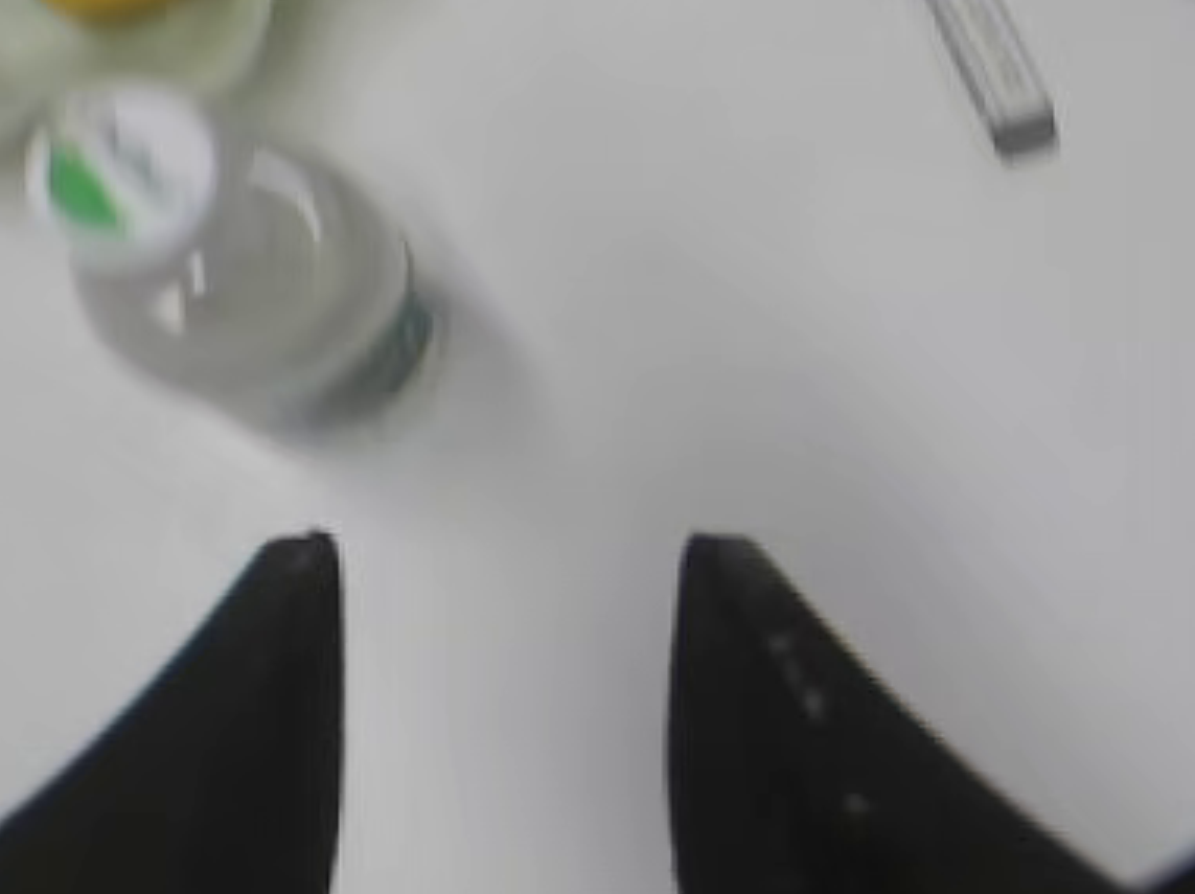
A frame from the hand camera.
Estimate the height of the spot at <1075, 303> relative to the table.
Its height is 0 mm.
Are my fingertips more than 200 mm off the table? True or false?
true
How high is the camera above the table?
It's 386 mm up.
